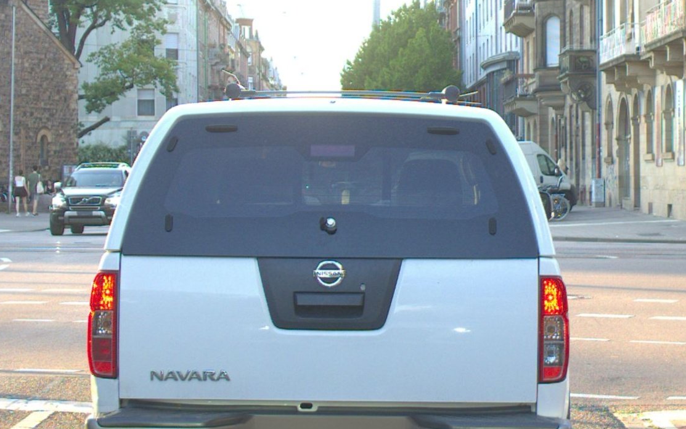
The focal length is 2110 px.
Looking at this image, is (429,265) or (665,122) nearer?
(429,265)

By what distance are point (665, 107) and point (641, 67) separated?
4.88 feet

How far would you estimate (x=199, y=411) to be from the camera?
7.40 meters

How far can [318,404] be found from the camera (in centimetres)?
736

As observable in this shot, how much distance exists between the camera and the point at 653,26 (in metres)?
58.9

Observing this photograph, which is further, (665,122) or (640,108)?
(640,108)

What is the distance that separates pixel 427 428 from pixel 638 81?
190 feet

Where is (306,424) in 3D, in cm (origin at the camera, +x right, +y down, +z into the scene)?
(-13, 73, 742)

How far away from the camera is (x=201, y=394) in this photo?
737 centimetres

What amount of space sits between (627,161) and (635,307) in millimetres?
49347

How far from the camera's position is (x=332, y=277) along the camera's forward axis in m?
7.16

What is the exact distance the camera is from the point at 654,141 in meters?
64.1

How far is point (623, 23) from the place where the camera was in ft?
235

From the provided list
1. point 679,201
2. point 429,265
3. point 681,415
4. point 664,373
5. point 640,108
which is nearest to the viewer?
point 429,265

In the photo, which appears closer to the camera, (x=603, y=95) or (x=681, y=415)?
(x=681, y=415)

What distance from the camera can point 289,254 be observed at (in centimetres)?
738

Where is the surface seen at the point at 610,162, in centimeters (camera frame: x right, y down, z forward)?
(960, -186, 7562)

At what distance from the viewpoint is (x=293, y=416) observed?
7400 mm

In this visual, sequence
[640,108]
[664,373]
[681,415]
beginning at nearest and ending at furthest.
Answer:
[681,415], [664,373], [640,108]

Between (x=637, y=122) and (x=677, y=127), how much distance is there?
9.41 metres

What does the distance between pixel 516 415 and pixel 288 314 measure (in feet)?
2.84

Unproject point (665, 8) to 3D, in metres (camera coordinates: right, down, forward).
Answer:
(9.04, -5.75, 58.99)

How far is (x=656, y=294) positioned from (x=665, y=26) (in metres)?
32.7
